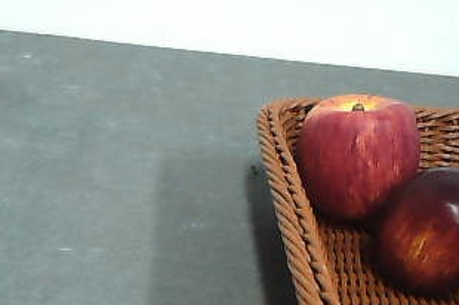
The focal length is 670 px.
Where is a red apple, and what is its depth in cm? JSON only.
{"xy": [360, 139], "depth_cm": 36.4}
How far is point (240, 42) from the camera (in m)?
0.705
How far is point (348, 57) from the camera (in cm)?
71.4
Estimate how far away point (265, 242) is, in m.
0.397
